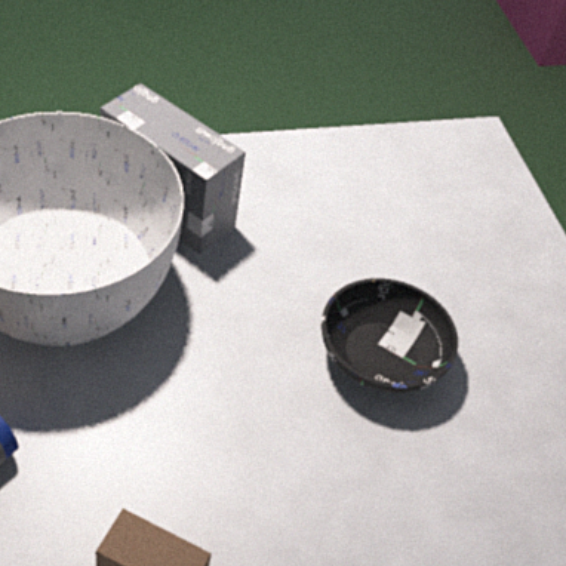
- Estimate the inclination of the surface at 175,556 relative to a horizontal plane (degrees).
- 0 deg
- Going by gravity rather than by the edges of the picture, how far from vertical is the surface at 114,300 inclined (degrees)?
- 4 deg
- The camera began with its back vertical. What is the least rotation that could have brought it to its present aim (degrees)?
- 49 deg
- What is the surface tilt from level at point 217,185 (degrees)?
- 90 deg
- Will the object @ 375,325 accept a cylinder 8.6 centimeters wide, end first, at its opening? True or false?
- true
